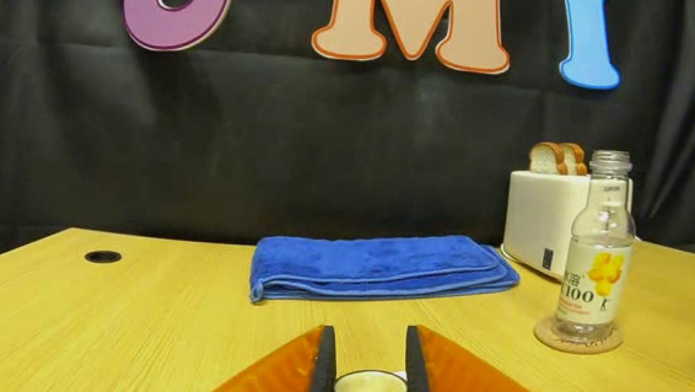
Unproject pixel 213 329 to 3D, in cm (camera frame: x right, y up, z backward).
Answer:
(-11.9, -13.6, -31.6)

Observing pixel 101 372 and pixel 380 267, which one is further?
pixel 380 267

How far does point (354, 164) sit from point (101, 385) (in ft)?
1.63

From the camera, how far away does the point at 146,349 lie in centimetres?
25.7

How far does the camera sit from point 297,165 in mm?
602

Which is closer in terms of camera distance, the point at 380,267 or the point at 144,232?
the point at 380,267

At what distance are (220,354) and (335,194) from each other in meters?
0.39

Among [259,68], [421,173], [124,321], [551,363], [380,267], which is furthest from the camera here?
[421,173]

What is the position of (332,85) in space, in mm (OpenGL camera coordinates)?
(-25, 191, -577)

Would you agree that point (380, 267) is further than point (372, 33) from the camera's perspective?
No

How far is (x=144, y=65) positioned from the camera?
0.54 meters

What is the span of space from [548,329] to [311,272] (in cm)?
26.3

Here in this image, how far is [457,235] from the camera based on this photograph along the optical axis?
0.60 meters

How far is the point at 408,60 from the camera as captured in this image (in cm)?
58.7

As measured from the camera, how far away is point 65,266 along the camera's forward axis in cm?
39.3

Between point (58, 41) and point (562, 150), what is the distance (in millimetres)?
831

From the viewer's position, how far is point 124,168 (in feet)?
1.86

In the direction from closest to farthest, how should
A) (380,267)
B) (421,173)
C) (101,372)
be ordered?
1. (101,372)
2. (380,267)
3. (421,173)

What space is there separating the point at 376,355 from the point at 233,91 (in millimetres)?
464

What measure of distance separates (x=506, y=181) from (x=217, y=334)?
0.55m

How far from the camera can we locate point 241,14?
531 millimetres

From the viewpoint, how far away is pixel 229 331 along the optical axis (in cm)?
31.6

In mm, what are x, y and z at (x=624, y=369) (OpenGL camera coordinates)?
(208, -160, -220)
